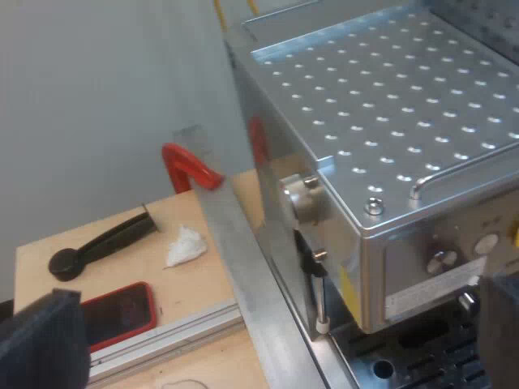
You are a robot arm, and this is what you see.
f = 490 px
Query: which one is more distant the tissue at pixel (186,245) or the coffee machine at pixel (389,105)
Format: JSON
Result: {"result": "tissue"}
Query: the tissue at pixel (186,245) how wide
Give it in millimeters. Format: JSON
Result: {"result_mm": 48}
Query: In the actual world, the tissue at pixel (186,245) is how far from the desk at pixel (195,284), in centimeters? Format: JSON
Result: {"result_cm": 5.4}
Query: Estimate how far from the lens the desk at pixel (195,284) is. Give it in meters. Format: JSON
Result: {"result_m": 0.647}
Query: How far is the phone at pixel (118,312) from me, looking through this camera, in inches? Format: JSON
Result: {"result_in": 24.1}
